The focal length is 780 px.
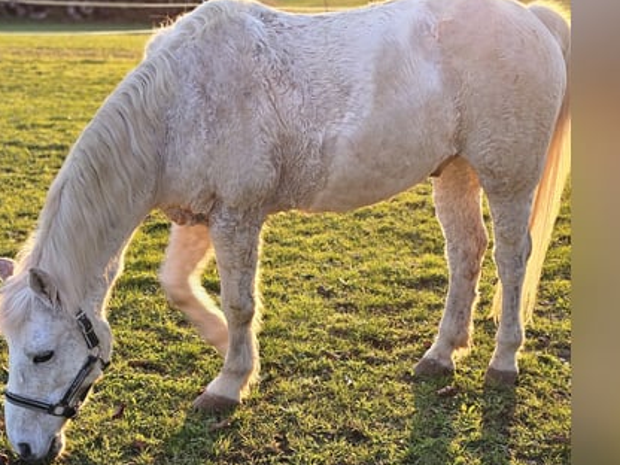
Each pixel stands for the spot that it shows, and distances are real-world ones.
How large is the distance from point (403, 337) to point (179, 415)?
1.64m

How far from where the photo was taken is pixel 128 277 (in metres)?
5.71

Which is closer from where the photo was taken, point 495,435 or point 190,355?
point 495,435

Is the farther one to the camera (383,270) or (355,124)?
(383,270)

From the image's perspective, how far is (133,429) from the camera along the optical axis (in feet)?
12.6

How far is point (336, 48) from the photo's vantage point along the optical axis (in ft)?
13.2

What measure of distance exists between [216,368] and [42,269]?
1600 millimetres

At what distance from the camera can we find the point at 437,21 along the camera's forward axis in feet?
13.6

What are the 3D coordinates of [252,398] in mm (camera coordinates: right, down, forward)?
(-315, 909, 4189)

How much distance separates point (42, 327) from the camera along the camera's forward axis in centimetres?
310

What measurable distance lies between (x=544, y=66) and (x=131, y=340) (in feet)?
9.36

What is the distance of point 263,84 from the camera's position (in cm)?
390

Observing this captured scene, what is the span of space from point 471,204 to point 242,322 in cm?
157

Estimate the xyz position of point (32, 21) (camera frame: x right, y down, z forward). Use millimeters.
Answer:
(-8724, -6603, 24102)

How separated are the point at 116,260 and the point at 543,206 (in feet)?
7.95

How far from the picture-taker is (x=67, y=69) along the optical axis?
1408 cm

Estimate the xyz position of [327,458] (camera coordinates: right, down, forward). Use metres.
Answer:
(0.08, 1.09, 3.70)

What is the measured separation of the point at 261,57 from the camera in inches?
155

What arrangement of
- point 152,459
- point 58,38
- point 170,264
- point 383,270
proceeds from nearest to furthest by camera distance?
point 152,459
point 170,264
point 383,270
point 58,38

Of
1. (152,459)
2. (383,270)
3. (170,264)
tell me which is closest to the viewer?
(152,459)

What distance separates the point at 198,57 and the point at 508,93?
1.62 m

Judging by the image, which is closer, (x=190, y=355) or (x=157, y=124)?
(x=157, y=124)

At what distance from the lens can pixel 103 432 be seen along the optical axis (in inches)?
150
